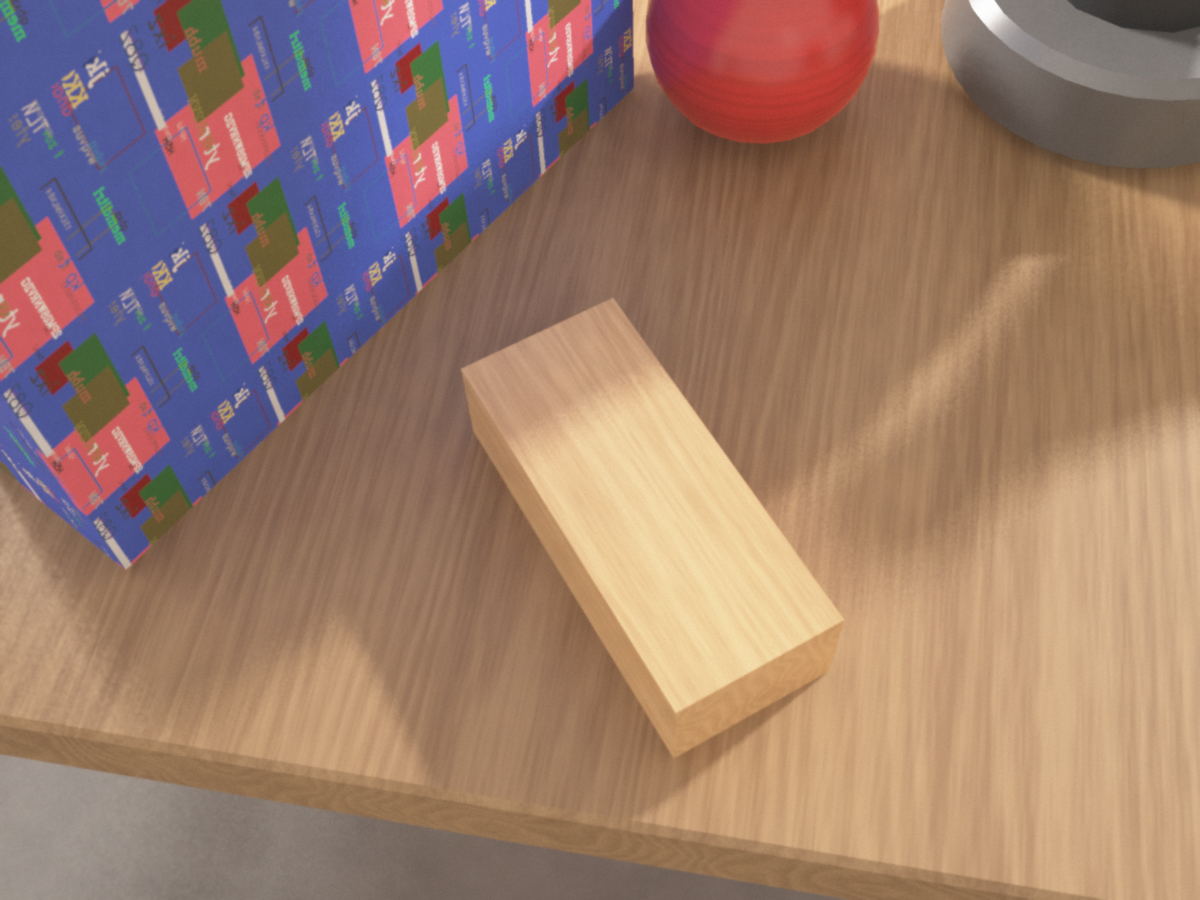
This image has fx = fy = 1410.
Which one is farther, camera-wise: the spot at (x=545, y=22) or the block at (x=650, y=526)?
=> The spot at (x=545, y=22)
Need the farther of the spot at (x=607, y=111) and the spot at (x=1088, y=491) from the camera.
=> The spot at (x=607, y=111)
Please compare the spot at (x=473, y=165) and the spot at (x=639, y=35) and say which is nearer to the camera.
=> The spot at (x=473, y=165)
depth from camera for the spot at (x=839, y=28)
Use centimetres. Round it. Spell it out.
=> Thirty-eight centimetres
Give me the direct distance from the block at (x=650, y=526) to the spot at (x=607, y=111). Use centimetres. Round it. Spell it out.
=> Sixteen centimetres
